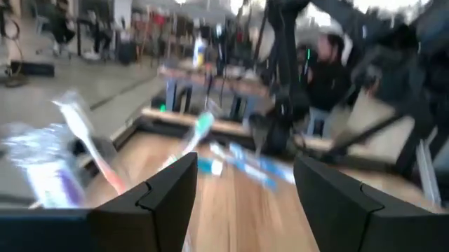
### How far are you from the slim toothbrush located at <77, 121>? Measure from the fingertips. A rough figure will do.
About 171 mm.

